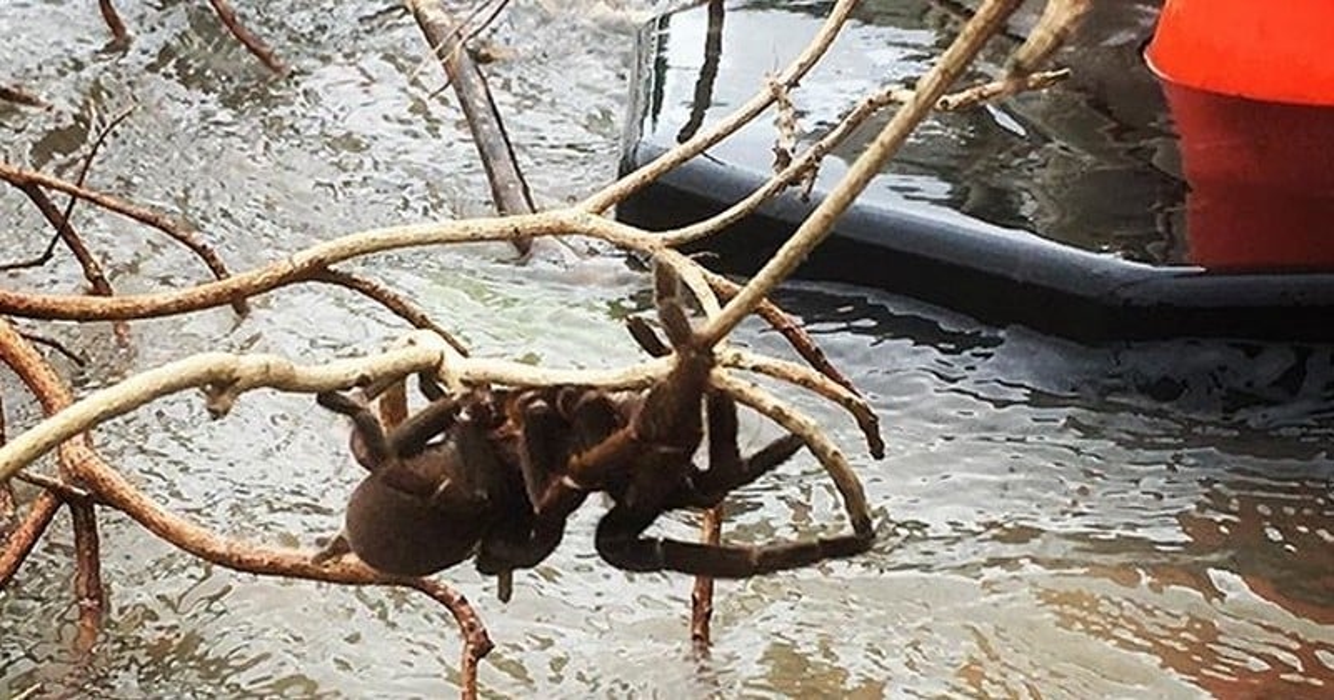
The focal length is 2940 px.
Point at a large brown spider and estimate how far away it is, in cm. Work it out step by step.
Pixel: (559, 465)
Edges: (364, 480), (869, 535)
Size in the image = √((869 − 364)² + (535 − 480)²) = 508 px
True size ≈ 12.0 cm
Depth = focal length × true size / size in the image = 2940 × 12.0 / 508 = 69.4 cm
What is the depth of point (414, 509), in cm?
69.8
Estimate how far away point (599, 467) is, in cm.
67.8
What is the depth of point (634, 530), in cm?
70.2
